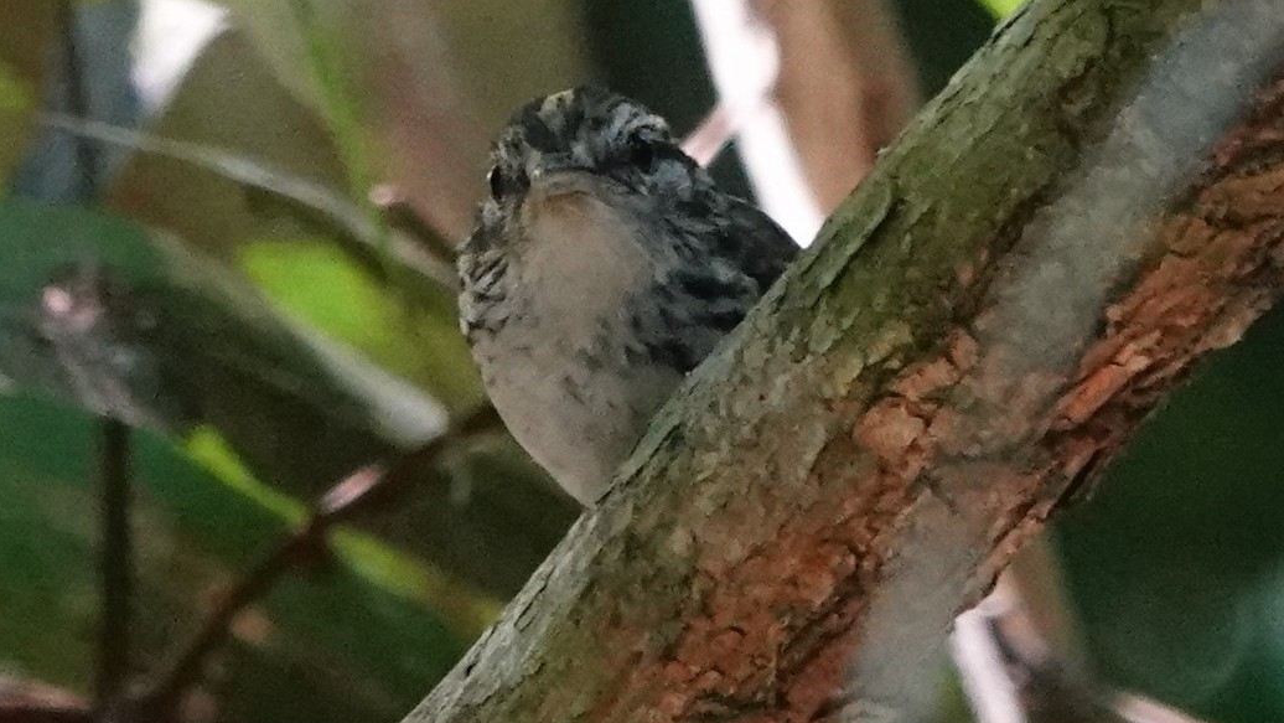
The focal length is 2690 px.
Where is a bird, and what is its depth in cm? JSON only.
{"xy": [600, 279], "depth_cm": 42.0}
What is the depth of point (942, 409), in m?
0.32
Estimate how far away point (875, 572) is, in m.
0.33
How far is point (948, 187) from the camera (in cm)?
31.3
